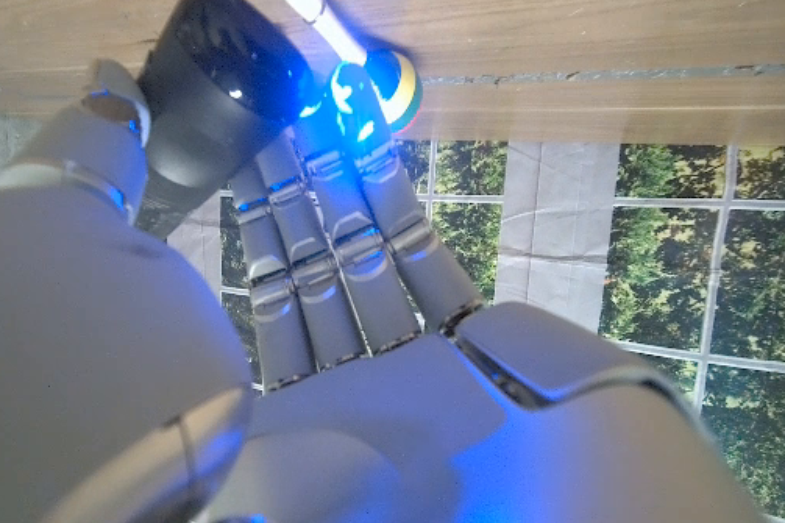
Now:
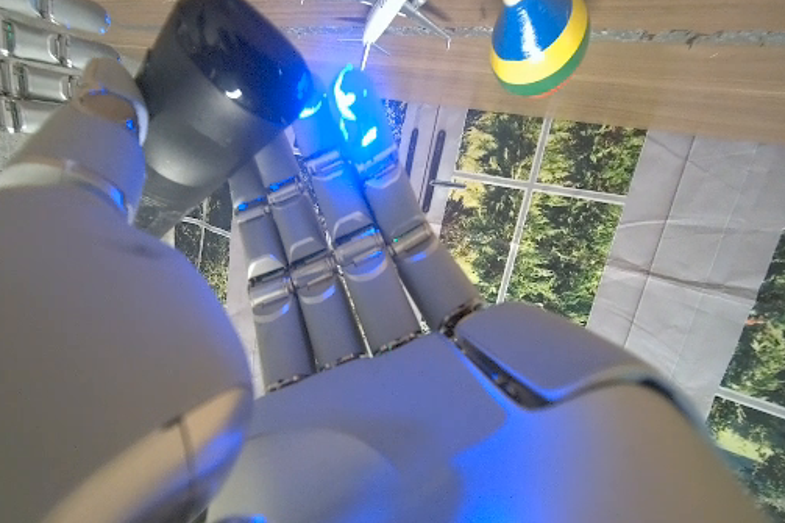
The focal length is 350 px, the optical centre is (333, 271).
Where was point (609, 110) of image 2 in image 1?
[476, 129]
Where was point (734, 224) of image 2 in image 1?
[581, 206]
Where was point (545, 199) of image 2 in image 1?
[443, 206]
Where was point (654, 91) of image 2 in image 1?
[496, 114]
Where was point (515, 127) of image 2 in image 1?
[410, 150]
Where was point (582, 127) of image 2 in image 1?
[461, 144]
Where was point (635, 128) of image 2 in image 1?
[500, 141]
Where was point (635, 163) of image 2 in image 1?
[505, 168]
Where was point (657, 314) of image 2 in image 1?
[543, 288]
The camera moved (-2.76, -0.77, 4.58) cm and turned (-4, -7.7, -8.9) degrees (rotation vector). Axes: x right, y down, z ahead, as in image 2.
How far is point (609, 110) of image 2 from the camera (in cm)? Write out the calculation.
Same point in image 1: (476, 129)
Lens distortion: small, but non-square pixels can throw off triangulation
Estimated depth ≈ 41.0 cm
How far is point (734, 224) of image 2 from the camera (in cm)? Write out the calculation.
Same point in image 1: (581, 206)
Lens distortion: small
Without the rotation = (581, 206) rotated by (4, 7.7, 8.9) degrees = (674, 220)
Disparity in x = 674 - 734 = -60 px
Pixels from centre = 674 - 333 = 341 px
Depth = (focal length × move right - pixels from centre × move ahead) / disparity = (350 × (-2.76) - 341 × 4.58) / (-60) = (-966 - 1561.78) / (-60) = -2527.78 / (-60) = 42.1 cm
